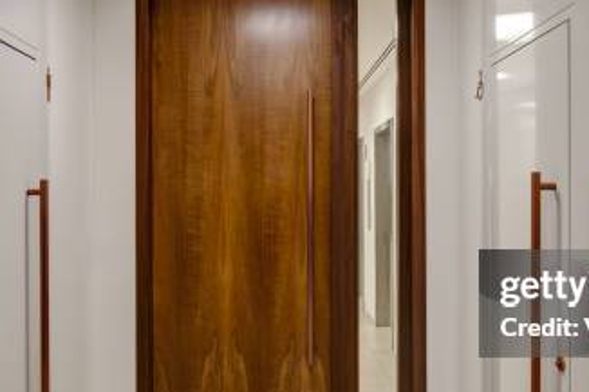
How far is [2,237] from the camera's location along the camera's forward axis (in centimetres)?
277

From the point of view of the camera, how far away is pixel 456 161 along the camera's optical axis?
4006 mm

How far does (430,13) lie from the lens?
4.04 m

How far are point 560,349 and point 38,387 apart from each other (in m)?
1.86

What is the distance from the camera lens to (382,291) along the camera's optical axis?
4174mm

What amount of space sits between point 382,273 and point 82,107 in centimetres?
162

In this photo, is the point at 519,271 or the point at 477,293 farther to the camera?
the point at 477,293

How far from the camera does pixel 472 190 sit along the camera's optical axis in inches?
144

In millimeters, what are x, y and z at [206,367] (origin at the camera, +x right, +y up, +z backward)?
(-421, -837, -4186)

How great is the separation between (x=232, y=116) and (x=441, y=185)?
1075 mm

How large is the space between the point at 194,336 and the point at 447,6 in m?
2.03

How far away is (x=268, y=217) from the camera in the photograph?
415 cm

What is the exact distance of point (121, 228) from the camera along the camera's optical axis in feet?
13.6

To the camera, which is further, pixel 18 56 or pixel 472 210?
pixel 472 210

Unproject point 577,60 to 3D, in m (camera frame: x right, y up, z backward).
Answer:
(0.78, 0.37, -2.25)

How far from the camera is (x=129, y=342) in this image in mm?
4141

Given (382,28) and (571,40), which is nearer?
(571,40)

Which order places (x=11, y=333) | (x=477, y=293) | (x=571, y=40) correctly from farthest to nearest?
(x=477, y=293) > (x=11, y=333) > (x=571, y=40)

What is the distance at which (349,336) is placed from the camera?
415cm

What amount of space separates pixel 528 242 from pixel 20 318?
5.71ft

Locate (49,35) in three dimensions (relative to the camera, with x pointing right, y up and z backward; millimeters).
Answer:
(-935, 620, -3339)

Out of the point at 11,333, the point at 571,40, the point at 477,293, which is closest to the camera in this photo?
the point at 571,40

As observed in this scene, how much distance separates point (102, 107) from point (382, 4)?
145 cm
